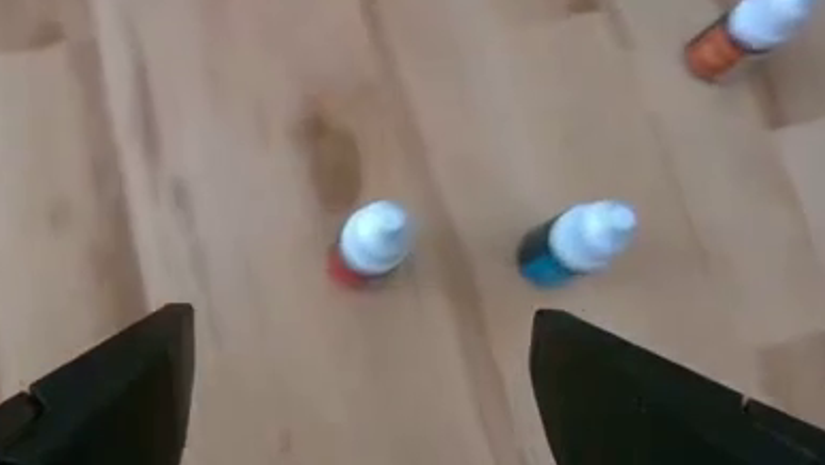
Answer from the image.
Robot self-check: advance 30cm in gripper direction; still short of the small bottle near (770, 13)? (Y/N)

N.

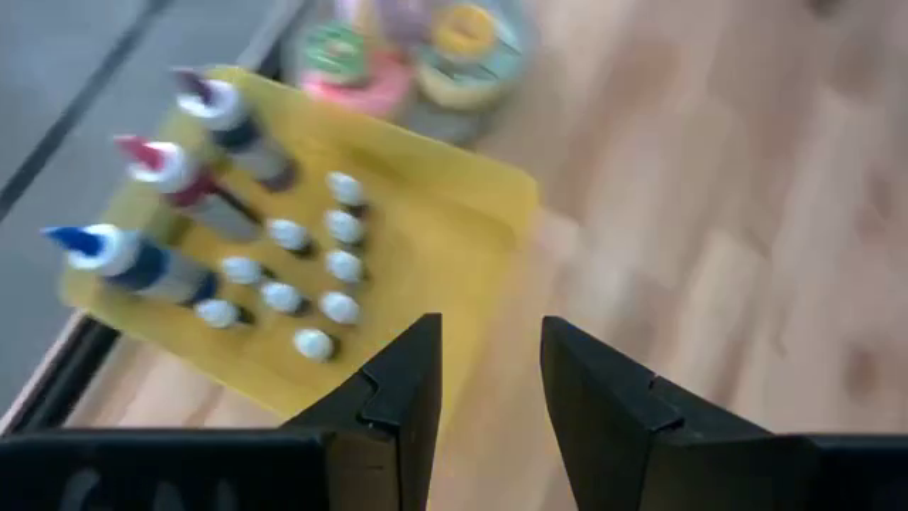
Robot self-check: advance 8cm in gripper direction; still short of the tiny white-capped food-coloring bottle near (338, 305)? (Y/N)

Y.

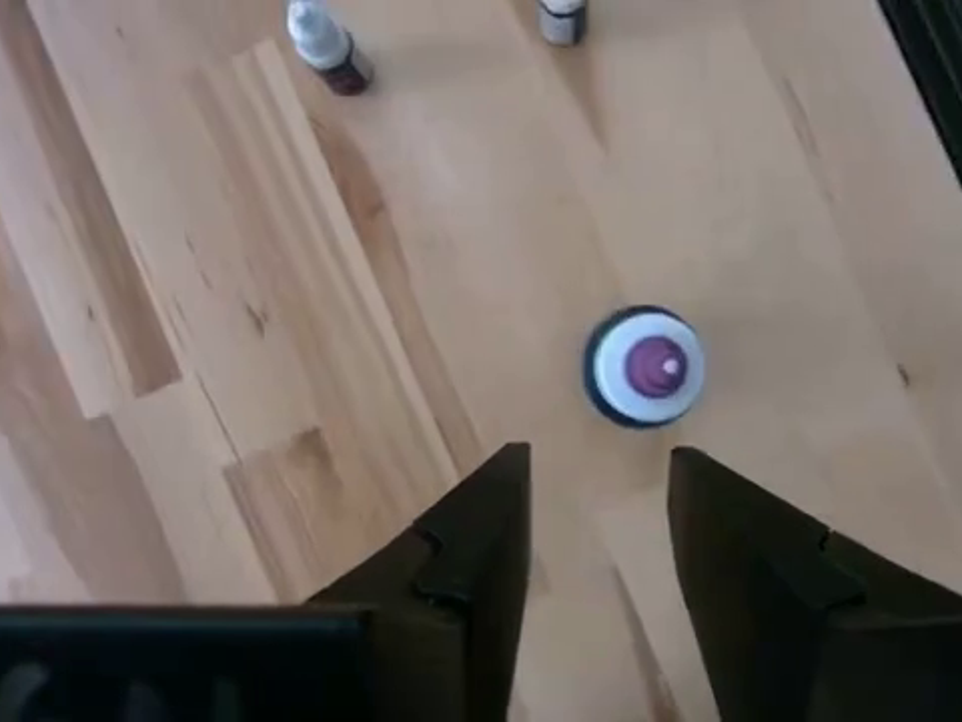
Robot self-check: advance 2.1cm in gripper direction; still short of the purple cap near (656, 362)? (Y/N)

Y.

